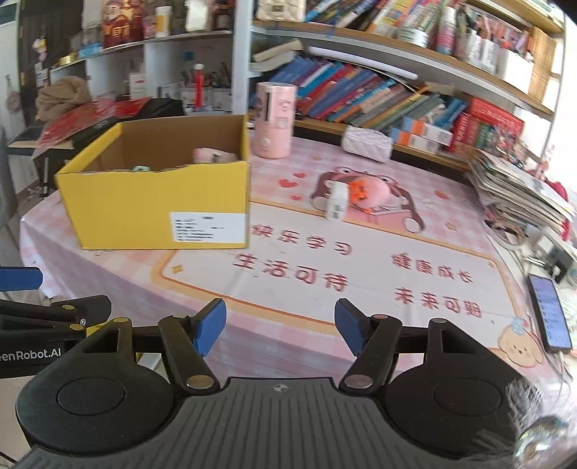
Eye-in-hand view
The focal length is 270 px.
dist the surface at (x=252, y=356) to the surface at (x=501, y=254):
47 centimetres
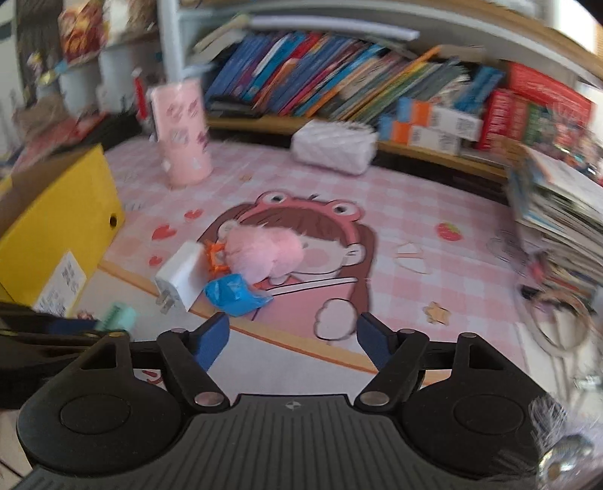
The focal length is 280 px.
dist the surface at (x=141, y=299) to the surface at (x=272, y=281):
13 centimetres
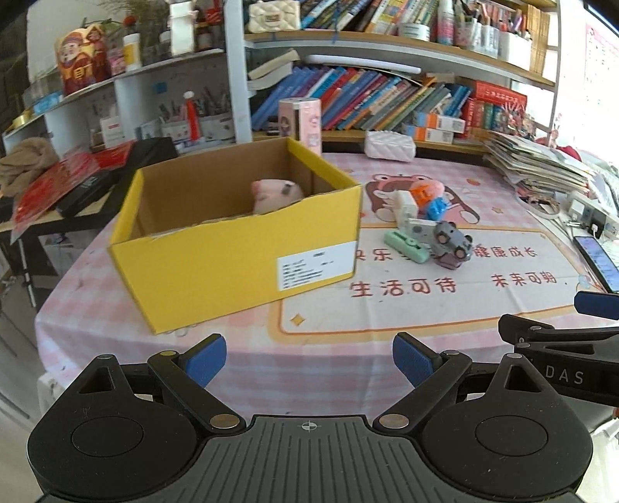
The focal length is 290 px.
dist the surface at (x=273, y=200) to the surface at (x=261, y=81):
49 centimetres
